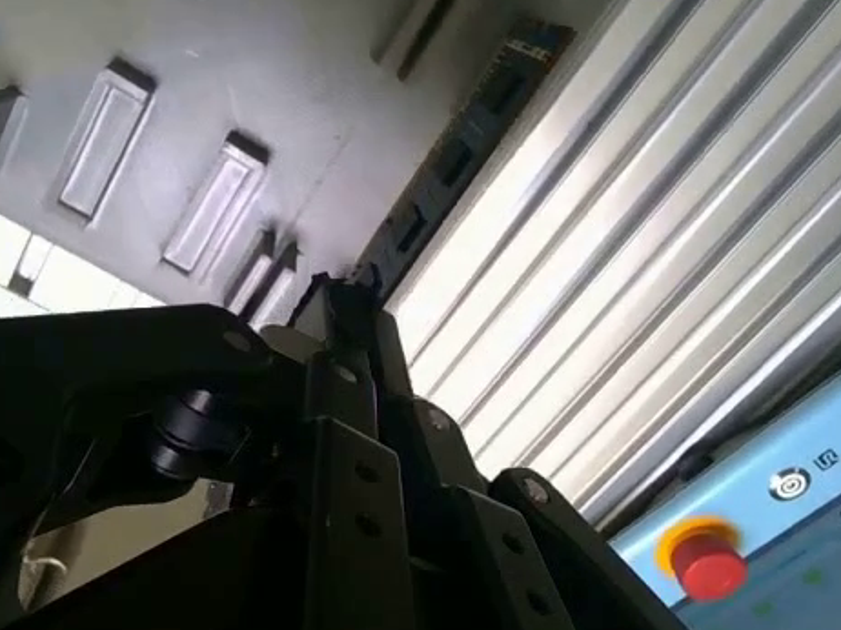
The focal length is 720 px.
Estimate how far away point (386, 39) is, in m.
0.251
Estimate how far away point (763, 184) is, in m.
0.282
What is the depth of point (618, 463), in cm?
34.7
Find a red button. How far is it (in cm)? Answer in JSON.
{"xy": [709, 565], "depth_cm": 31.0}
